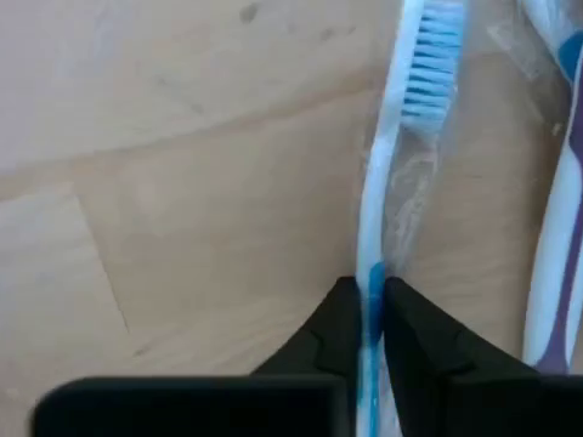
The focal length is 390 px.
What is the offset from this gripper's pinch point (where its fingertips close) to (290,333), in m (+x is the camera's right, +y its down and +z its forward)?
(-0.021, 0.012, 0.003)

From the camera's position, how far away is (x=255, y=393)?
0.04 m

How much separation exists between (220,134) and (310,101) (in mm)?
25

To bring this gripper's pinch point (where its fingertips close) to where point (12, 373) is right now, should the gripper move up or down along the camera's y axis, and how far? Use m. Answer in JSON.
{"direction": "down", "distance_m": 0.025}

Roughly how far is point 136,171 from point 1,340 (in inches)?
2.57

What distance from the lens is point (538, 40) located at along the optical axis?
9.1 centimetres

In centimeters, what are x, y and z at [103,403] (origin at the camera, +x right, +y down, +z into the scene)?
(-1.7, 1.7, 3.7)

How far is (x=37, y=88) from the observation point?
0.11 meters

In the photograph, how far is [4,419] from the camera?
0.412 ft

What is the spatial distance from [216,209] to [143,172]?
21 millimetres

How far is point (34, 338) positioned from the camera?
120 mm

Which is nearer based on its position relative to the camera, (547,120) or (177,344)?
(547,120)

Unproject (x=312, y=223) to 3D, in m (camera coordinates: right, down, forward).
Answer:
(0.006, 0.001, 0.105)

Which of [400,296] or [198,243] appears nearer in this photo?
[400,296]

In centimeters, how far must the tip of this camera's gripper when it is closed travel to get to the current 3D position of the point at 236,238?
3.9

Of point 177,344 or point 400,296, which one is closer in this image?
point 400,296

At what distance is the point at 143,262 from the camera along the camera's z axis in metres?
0.11

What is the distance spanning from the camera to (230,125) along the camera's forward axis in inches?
4.08

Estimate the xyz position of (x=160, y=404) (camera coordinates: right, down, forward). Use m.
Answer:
(-0.012, 0.017, 0.037)

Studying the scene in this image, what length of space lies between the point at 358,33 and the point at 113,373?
11.6cm

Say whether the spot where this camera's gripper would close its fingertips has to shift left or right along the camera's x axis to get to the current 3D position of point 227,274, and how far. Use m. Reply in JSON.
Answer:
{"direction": "left", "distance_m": 0.038}

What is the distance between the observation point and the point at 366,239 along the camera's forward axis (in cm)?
10.0

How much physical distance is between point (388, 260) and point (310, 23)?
0.06 m

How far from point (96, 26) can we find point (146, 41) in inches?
0.51

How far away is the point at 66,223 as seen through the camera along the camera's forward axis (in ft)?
0.37
